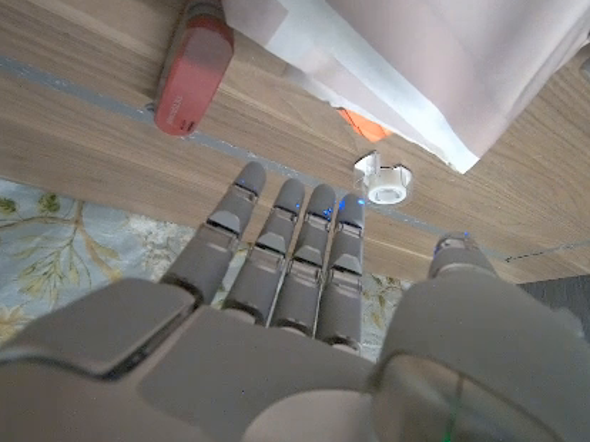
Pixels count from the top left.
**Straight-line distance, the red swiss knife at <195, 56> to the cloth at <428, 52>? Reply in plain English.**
The actual distance between the red swiss knife at <195, 56> and the cloth at <428, 52> is close to 13.3 cm.

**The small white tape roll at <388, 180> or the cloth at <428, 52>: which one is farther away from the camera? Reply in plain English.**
Depth comparison of the small white tape roll at <388, 180> and the cloth at <428, 52>: the farther is the small white tape roll.

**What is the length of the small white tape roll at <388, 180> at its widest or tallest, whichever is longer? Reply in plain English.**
Measured end to end, the small white tape roll at <388, 180> is approximately 6.5 cm.

